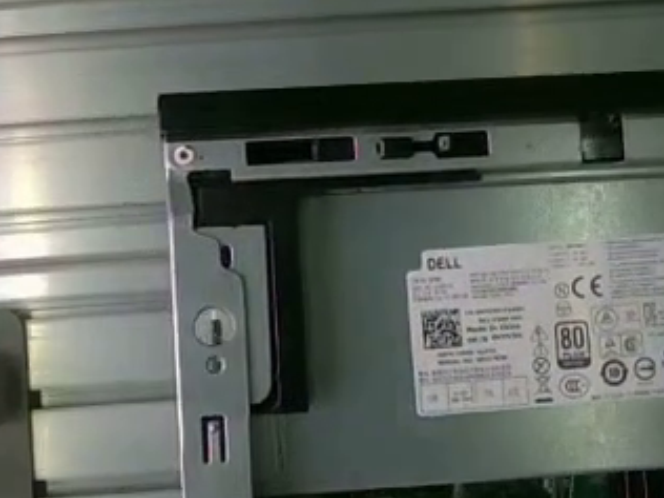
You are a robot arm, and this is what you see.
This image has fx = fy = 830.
1. Let me know whether the spot at pixel <553, 169> is farther from the camera than 0.1 m. Return a boolean.
True
2. Which one's nearer, the spot at pixel <108, 448> or the spot at pixel <257, 278>? Answer in a sentence.
For the spot at pixel <108, 448> versus the spot at pixel <257, 278>, closer to the camera is the spot at pixel <257, 278>.
3. how far the spot at pixel <108, 448> from the spot at pixel <553, 169>
Give it in m. Answer in a sentence.
Measured in 3D, the distance from the spot at pixel <108, 448> to the spot at pixel <553, 169> is 0.234 m.
4. For this photo, is the spot at pixel <335, 139> or the spot at pixel <503, 22> closer to the camera? Answer in a sentence.
For the spot at pixel <335, 139> versus the spot at pixel <503, 22>, closer to the camera is the spot at pixel <335, 139>.
5. How distant is the spot at pixel <74, 80> from the spot at pixel <475, 143> (m)? Answer in a sentence.
Measured in 3D, the distance from the spot at pixel <475, 143> to the spot at pixel <74, 80> is 0.218 m.
6. Need depth of the spot at pixel <475, 143> from the camera. Give it in m. Answer in a sentence.
From where the picture was taken, the spot at pixel <475, 143> is about 0.213 m away.
7. Tell me the distance between the spot at pixel <335, 139> and the spot at pixel <503, 22>. Give it in m. Answer in a sentence.
The Euclidean distance from the spot at pixel <335, 139> to the spot at pixel <503, 22> measures 0.217 m.
